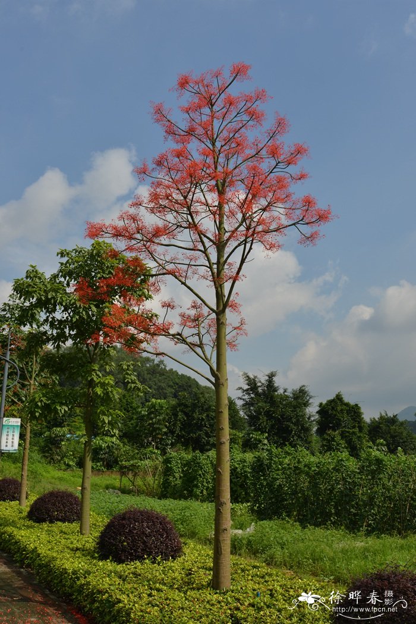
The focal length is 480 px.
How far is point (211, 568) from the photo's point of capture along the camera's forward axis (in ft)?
23.7

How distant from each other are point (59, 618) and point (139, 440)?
28.0 meters

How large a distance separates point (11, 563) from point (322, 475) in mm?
7706

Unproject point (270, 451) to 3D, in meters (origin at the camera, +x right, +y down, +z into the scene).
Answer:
(2.00, 4.47, 15.48)

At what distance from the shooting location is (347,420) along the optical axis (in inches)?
1414

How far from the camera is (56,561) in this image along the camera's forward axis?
779 centimetres

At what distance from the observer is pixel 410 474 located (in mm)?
11547

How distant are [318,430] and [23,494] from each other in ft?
91.4

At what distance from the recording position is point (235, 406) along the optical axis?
135 ft

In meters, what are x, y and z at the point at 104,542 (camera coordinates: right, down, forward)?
(-1.72, 3.82, 8.00)

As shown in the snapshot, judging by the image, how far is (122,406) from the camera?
11414 mm

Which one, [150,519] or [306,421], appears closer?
[150,519]

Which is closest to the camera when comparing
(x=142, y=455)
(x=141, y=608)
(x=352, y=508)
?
(x=141, y=608)

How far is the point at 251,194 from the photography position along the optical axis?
7004 millimetres

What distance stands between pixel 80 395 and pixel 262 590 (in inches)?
233

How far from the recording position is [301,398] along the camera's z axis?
35.5m

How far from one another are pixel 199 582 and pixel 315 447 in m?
30.2

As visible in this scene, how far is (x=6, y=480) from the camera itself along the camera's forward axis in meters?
15.4

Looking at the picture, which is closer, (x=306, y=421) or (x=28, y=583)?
(x=28, y=583)

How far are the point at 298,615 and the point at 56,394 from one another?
6955 mm

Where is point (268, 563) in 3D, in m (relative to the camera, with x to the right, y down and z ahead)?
(1.10, 4.52, 8.66)

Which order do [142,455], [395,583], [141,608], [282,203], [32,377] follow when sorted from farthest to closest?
[142,455], [32,377], [282,203], [141,608], [395,583]
